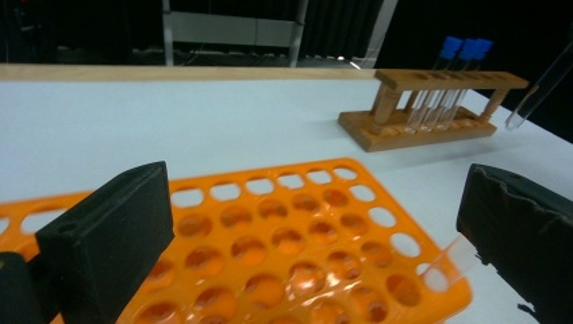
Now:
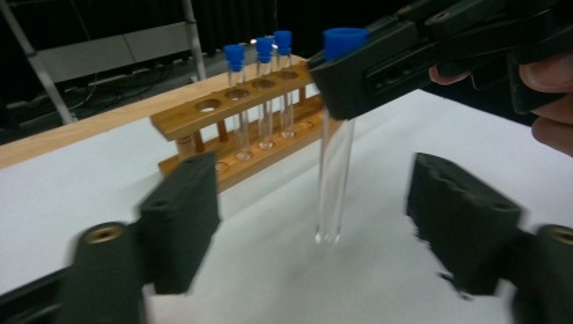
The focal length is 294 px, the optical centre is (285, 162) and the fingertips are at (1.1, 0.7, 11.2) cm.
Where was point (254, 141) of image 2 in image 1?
[421, 122]
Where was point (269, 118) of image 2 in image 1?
[439, 108]
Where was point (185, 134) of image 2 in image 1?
[401, 90]
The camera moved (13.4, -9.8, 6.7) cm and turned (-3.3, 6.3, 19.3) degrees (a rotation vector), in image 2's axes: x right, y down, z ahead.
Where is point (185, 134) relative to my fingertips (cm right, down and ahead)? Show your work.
Same point in image 1: (401, 90)
Lens distortion: small
Without the rotation = (401, 90) rotated by (3.3, -6.3, -19.3) degrees = (335, 46)
Parallax in x = 335 - 185 = 150 px
Pixels from centre = 335 - 285 = 50 px
Depth = (focal length · move right - pixels from centre · move ahead) / parallax = (294 · 13.4 - 50 · 6.7) / 150 = (3939.6 - 335) / 150 = 3604.6 / 150 = 24.0 cm
Right of the camera = (x - centre x) · depth / focal length = (185 - 285) · 24.0 / 294 = -8.2 cm
Down from the camera = (y - centre y) · depth / focal length = (134 - 162) · 24.0 / 294 = -2.3 cm
Offset = (right, down, depth) - fingertips = (-8.2, -2.3, 24.0) - (1.1, 0.7, 11.2) = (-9.3, -3.0, 12.8) cm
If I closed now, would that point be between the fingertips? no
